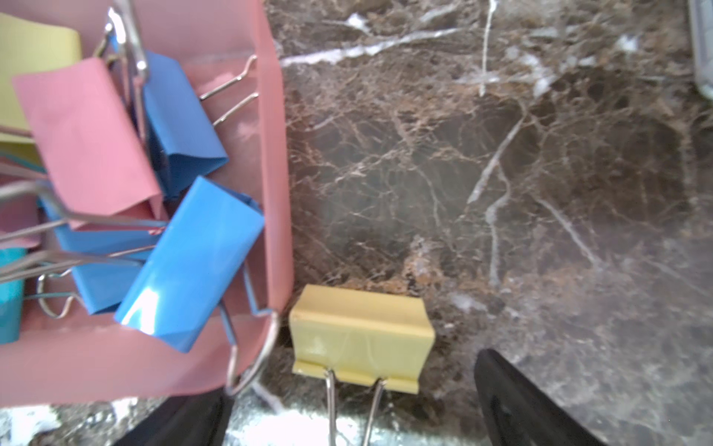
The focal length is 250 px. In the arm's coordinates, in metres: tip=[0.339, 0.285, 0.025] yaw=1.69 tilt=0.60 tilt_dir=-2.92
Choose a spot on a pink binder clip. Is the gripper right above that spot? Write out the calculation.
Pink binder clip: pixel (100, 172)
Spot straight below the gripper: (355, 366)
Offset right in the image ≈ -0.079 m
Offset up in the image ≈ 0.063 m
Image right, in the arm's axes = (cos(yaw), sin(yaw)) = (cos(1.69), sin(1.69)) = (-0.119, 0.993)
Image up, in the arm's axes = (-sin(yaw), cos(yaw)) = (-0.993, -0.119)
Move = offset right × image right + offset up × image up = -0.079 × (-0.119, 0.993) + 0.063 × (-0.993, -0.119) = (-0.053, -0.086) m
Goal = tip + move = (0.339, 0.285) + (-0.053, -0.086) = (0.286, 0.199) m
Distance to move = √((-0.053)² + (-0.086)²) = 0.101 m
Lined up (within 0.02 m)? 0.101 ≥ 0.02, so no
